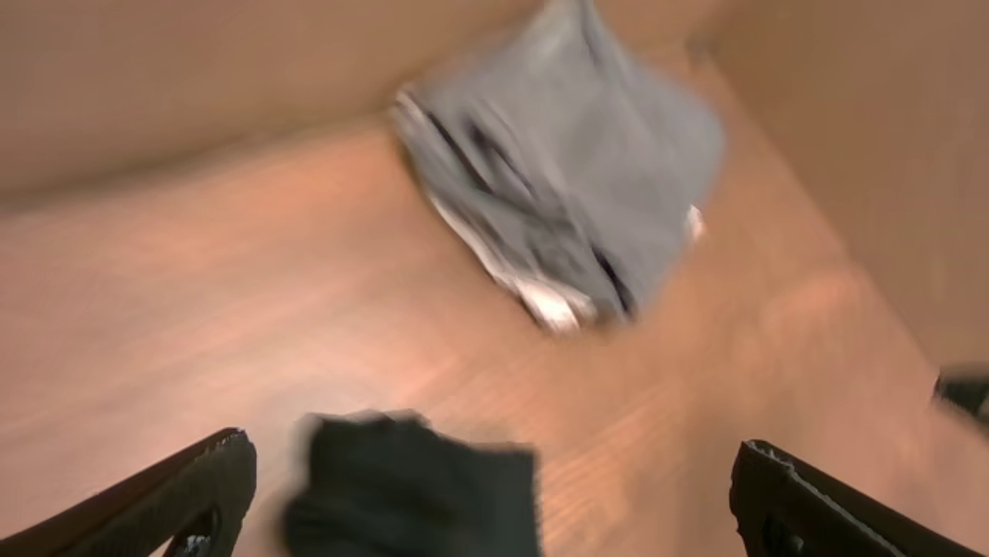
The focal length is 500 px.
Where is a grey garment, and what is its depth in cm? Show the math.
Location: (564, 146)
Endpoints: (468, 60), (678, 252)
Apparent size = √((678 - 468)² + (252 - 60)²) = 285 px
True size ≈ 27.8 cm
Distance = focal length × true size / apparent size = 500 × 27.8 / 285 = 48.8 cm
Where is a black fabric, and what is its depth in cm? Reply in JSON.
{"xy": [410, 494], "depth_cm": 35.4}
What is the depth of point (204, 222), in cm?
41.6
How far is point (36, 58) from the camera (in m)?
0.293
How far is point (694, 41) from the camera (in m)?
0.771
